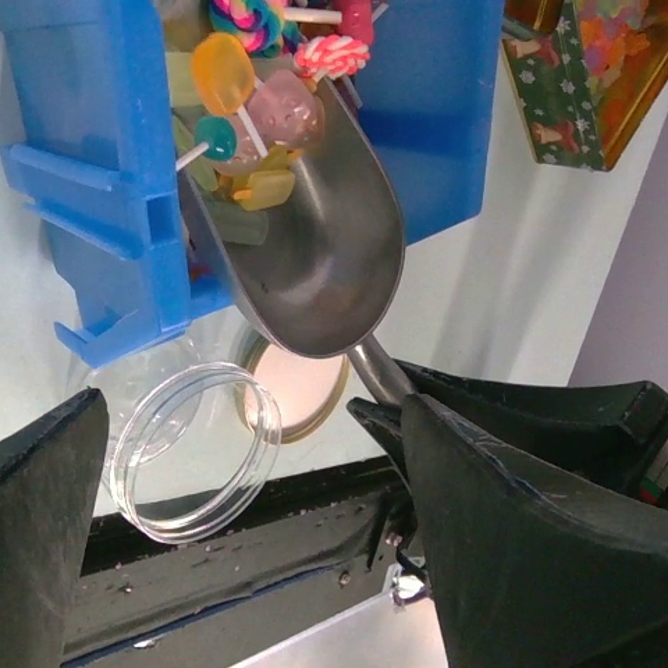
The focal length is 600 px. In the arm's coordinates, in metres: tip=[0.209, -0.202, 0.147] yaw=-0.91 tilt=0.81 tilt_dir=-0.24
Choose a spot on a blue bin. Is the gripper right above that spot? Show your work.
Blue bin: pixel (91, 166)
Where the gripper would land: (99, 309)
Error right in the picture: about -0.010 m
Error up in the picture: about 0.054 m
Picture right, in the arm's axes = (cos(yaw), sin(yaw)) = (cos(-0.91), sin(-0.91)) = (0.614, -0.790)
Picture up, in the arm's axes = (-sin(yaw), cos(yaw)) = (0.790, 0.614)
Move = error right * picture right + error up * picture up = -0.010 * (0.614, -0.790) + 0.054 * (0.790, 0.614) = (0.037, 0.041) m
Goal = tip + move = (0.209, -0.202) + (0.037, 0.041) = (0.246, -0.161) m
Length of the move = sqrt(0.037^2 + 0.041^2) = 0.055 m
Lined up (within 0.02 m)? 0.055 >= 0.02, so no
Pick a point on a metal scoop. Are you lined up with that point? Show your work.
Metal scoop: pixel (312, 281)
Where the gripper would land: (99, 309)
Error right in the picture: about 0.093 m
Error up in the picture: about -0.007 m, after correcting for the viewing angle (in raw pixels, the point is above the landing spot)
Picture right, in the arm's axes = (cos(yaw), sin(yaw)) = (cos(-0.91), sin(-0.91)) = (0.614, -0.790)
Picture up, in the arm's axes = (-sin(yaw), cos(yaw)) = (0.790, 0.614)
Move = error right * picture right + error up * picture up = 0.093 * (0.614, -0.790) + (-0.007) * (0.790, 0.614) = (0.052, -0.078) m
Goal = tip + move = (0.209, -0.202) + (0.052, -0.078) = (0.261, -0.280) m
Length of the move = sqrt(0.052^2 + (-0.078)^2) = 0.094 m
Lined up (within 0.02 m)? 0.094 >= 0.02, so no
